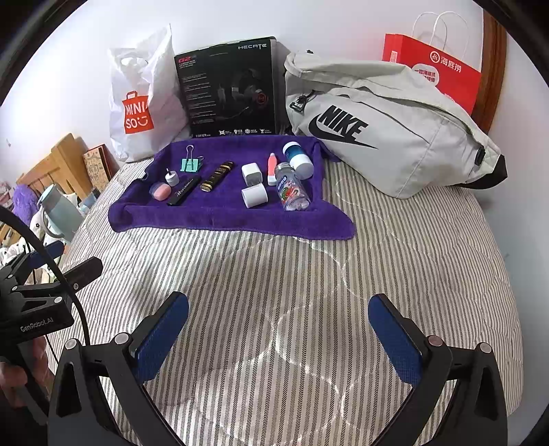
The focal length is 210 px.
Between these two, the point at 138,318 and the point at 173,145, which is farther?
the point at 173,145

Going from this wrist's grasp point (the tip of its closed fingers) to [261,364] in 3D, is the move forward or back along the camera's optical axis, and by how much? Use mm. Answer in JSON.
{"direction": "forward", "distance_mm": 54}

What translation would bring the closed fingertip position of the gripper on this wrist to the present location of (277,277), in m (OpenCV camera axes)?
(-0.003, 0.016, 0.118)

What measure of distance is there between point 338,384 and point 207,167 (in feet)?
1.331

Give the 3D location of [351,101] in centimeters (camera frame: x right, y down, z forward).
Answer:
(12.2, -22.0, 28.9)

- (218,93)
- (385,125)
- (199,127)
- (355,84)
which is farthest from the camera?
(199,127)

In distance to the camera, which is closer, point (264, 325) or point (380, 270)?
point (264, 325)

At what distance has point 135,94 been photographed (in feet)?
0.972

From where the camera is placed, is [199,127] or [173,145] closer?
[173,145]

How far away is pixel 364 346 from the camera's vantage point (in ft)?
0.616

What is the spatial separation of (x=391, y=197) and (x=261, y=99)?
0.322m

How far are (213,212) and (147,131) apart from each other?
1.027 feet

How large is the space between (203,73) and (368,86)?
324 mm

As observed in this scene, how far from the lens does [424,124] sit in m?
0.212

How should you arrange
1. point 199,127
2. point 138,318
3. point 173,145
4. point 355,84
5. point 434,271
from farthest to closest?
point 199,127 → point 173,145 → point 355,84 → point 434,271 → point 138,318

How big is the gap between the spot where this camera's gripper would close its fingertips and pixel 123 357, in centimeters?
9.8

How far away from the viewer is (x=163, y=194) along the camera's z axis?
0.329m

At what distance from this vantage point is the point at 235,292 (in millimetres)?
237

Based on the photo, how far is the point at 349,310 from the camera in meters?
0.215

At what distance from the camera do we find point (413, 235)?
0.270m

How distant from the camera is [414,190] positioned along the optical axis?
11.77 inches

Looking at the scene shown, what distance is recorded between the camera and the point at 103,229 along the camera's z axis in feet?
1.031

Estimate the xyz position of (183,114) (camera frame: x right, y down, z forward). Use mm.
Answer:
(-228, -284, 410)

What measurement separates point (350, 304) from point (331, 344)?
0.051 m

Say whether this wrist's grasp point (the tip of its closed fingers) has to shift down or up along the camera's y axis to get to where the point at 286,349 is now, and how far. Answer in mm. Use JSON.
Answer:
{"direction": "down", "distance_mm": 83}

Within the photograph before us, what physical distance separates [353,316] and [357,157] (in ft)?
0.809

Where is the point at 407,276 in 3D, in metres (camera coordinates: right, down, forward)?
(0.166, 0.056, 0.232)
